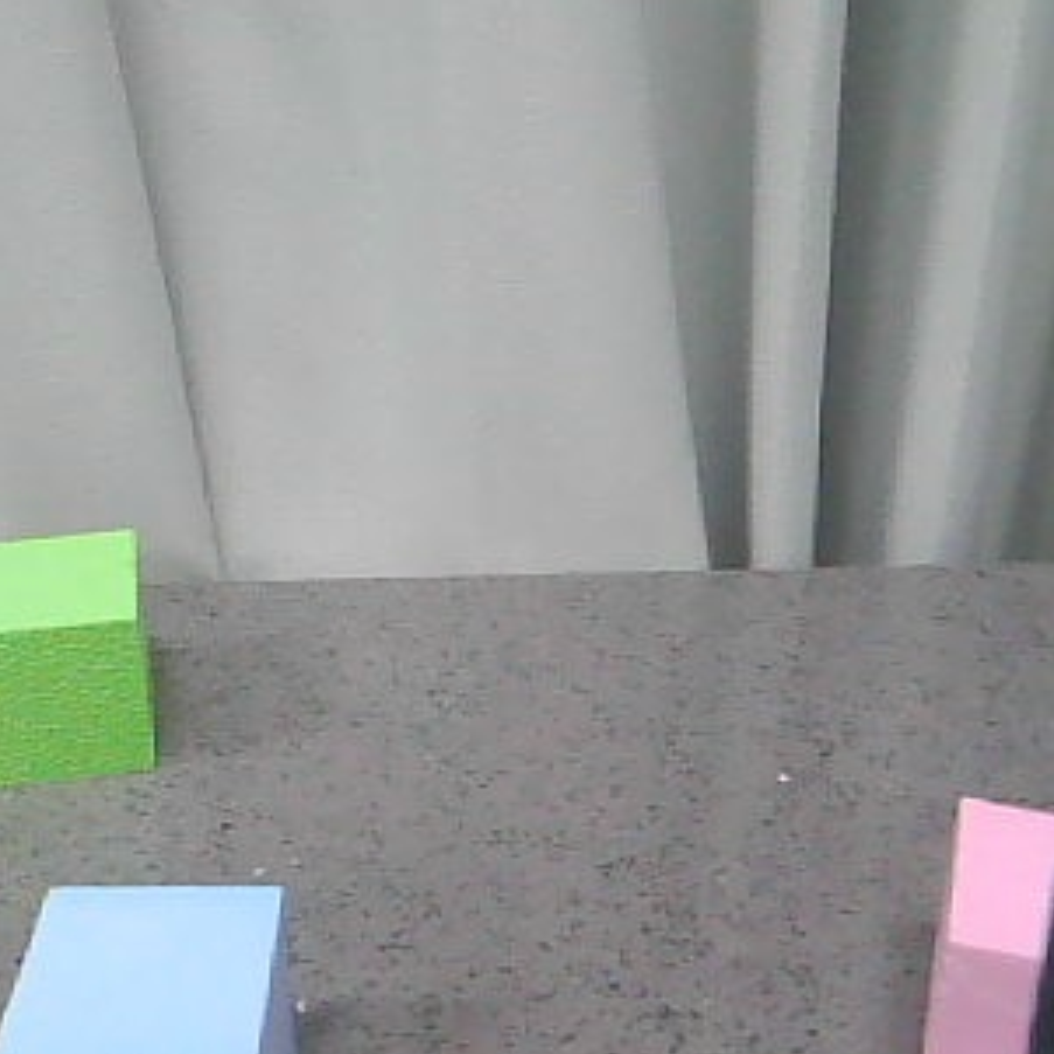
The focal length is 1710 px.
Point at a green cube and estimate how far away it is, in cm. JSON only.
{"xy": [40, 618], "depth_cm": 54.8}
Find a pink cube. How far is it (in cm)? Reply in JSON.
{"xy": [1006, 845], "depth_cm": 44.0}
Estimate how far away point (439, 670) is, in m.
0.63
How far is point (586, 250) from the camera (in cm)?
62.6
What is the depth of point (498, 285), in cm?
63.7
